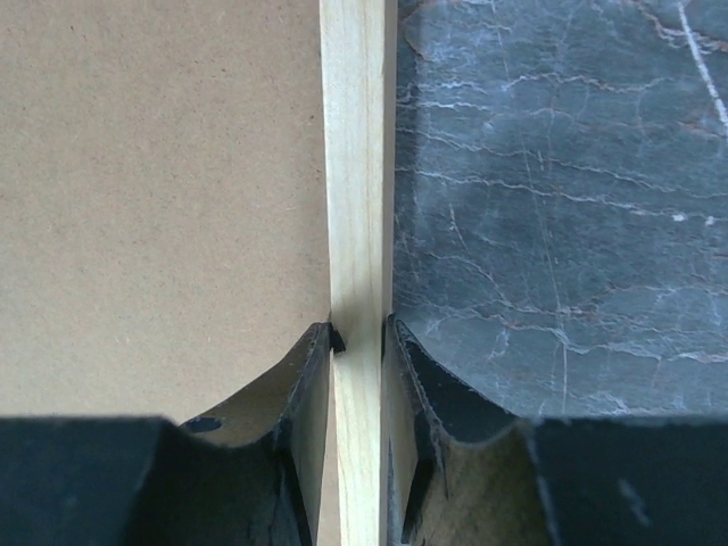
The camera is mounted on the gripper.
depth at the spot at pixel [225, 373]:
178 millimetres
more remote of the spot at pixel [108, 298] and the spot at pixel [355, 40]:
the spot at pixel [108, 298]
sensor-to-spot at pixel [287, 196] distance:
144 millimetres
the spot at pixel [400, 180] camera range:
138 millimetres
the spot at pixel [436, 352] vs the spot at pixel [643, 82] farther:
the spot at pixel [436, 352]
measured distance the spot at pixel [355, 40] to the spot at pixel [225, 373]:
120 millimetres
